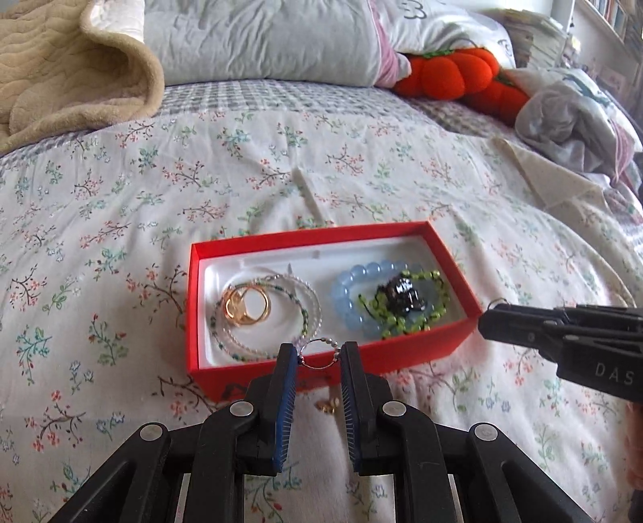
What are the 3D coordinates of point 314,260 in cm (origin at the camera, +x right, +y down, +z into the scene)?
(-0.5, -0.7, 21.2)

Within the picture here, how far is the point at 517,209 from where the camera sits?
14.69 inches

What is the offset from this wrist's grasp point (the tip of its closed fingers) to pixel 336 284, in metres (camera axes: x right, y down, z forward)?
(0.009, -0.026, 0.065)

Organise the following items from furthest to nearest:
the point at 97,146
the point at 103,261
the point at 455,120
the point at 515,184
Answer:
the point at 455,120 > the point at 515,184 > the point at 97,146 > the point at 103,261

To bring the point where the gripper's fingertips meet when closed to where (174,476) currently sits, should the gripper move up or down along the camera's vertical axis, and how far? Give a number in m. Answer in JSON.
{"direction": "down", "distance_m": 0.021}

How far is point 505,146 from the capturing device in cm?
46.2

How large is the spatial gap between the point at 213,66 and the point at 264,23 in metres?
0.152

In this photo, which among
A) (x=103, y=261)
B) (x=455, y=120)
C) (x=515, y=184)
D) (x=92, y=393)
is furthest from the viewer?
(x=455, y=120)

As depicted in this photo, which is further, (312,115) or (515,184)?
(515,184)

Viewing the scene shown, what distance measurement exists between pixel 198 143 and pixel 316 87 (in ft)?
1.288

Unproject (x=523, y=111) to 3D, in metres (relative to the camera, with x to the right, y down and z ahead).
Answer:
(0.509, -0.403, 0.539)

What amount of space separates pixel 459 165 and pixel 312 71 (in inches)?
16.29

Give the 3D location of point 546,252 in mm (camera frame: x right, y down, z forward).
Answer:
(301, -24, 315)

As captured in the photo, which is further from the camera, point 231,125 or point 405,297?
point 231,125

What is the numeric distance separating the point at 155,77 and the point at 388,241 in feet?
1.478

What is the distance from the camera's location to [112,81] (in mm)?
398

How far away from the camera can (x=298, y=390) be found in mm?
182

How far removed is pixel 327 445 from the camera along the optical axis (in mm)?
163

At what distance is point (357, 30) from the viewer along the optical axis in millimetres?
511

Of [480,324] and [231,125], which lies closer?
[480,324]

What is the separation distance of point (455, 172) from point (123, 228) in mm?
480

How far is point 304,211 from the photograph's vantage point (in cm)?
30.7

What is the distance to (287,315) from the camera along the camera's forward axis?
18.6 centimetres

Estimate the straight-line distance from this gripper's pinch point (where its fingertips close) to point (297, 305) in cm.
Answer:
6.3

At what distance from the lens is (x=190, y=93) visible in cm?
47.8

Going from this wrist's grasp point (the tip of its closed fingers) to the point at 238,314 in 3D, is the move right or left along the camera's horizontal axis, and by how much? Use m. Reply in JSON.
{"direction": "left", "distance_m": 0.052}

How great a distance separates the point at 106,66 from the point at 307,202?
581 mm
